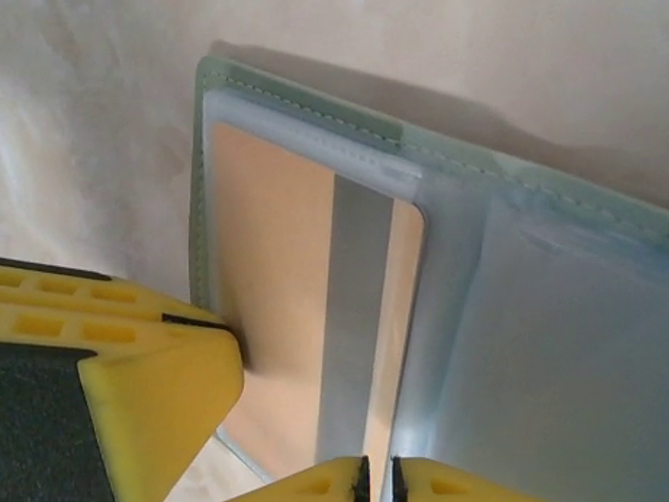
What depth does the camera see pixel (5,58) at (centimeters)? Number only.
21.5
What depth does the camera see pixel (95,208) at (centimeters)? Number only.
19.4
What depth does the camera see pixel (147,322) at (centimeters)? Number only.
12.3
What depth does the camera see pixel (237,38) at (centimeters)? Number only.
12.5
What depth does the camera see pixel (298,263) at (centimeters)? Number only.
11.6
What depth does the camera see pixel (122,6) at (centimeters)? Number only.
15.3
